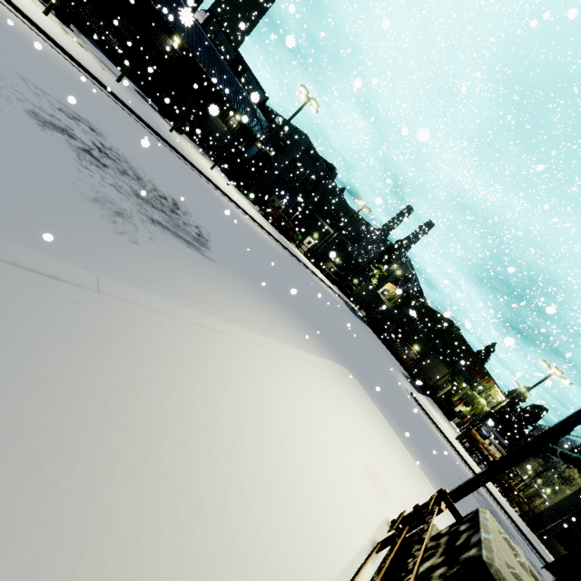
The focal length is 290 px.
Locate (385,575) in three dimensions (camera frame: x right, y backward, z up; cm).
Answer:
(131, -400, -392)

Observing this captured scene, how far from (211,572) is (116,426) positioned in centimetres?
151

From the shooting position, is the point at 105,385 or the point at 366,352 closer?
the point at 105,385

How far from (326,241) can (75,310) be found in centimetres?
3574

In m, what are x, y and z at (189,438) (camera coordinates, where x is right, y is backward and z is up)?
(-1.15, -3.29, -1.67)

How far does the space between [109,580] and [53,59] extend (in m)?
16.2

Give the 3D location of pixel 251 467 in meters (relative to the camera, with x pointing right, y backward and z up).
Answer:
(-0.50, -3.76, -2.28)

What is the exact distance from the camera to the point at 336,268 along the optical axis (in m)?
42.9

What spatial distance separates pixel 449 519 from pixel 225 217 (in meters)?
15.5

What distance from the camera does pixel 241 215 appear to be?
21062 millimetres

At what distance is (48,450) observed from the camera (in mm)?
2199

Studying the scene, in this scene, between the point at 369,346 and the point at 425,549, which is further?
the point at 369,346

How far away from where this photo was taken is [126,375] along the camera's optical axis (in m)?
3.22

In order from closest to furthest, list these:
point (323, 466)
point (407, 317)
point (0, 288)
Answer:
point (0, 288)
point (323, 466)
point (407, 317)

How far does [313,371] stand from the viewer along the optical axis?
8359 millimetres

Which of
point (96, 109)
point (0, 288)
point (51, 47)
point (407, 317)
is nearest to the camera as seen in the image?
point (0, 288)

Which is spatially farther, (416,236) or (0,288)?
(416,236)

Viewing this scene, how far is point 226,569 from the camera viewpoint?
260cm

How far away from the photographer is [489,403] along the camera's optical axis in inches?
1586

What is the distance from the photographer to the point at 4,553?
1.69 metres

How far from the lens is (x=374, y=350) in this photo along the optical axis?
2727 cm

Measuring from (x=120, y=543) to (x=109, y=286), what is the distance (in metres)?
2.94

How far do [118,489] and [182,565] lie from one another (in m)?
0.80
